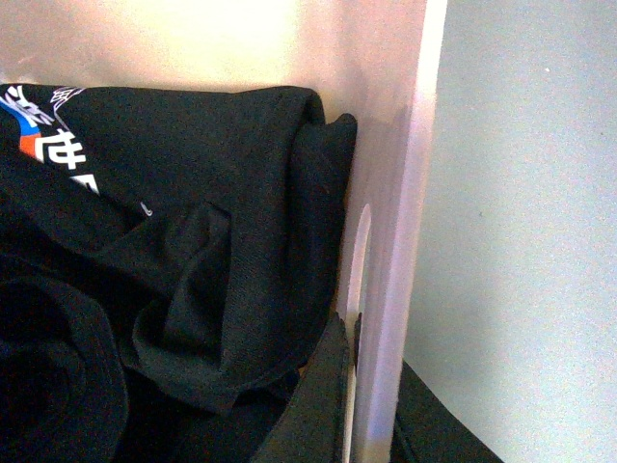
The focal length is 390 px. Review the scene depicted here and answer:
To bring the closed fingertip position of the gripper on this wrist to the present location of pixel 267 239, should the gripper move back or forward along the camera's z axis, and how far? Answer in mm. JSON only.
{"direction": "forward", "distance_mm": 39}

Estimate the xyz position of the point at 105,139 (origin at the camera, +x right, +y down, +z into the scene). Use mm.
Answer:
(-105, -50, 197)

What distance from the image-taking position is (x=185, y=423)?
0.640ft

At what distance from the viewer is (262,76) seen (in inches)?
7.26

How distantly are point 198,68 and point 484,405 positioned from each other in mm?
256

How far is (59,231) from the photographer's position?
21.4 cm

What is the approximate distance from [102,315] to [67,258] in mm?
47

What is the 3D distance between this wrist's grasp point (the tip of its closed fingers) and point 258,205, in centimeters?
6.1

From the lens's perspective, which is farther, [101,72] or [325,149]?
[101,72]

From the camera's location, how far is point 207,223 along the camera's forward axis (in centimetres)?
19.5

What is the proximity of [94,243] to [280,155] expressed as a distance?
13.1 cm

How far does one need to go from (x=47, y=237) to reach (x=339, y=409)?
21.9 cm

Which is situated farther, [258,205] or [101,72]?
[101,72]

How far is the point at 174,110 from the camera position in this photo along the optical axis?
180 mm

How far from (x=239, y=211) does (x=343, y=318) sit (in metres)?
0.068

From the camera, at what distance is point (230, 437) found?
18.5 centimetres

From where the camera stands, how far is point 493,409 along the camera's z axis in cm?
23.8

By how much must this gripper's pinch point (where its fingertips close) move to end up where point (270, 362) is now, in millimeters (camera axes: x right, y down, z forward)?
(-21, 21, 33)

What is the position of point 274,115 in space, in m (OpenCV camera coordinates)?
(-0.014, -0.050, 0.159)

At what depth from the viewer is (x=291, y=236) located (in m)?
0.148

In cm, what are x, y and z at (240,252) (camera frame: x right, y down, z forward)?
(-2.5, 0.6, 14.0)

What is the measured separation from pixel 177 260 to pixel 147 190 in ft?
0.138

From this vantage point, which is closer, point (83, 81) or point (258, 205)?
point (258, 205)

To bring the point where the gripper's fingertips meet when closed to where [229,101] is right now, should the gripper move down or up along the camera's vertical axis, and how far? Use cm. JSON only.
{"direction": "up", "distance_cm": 8.4}

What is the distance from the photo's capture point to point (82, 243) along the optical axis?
0.701 feet
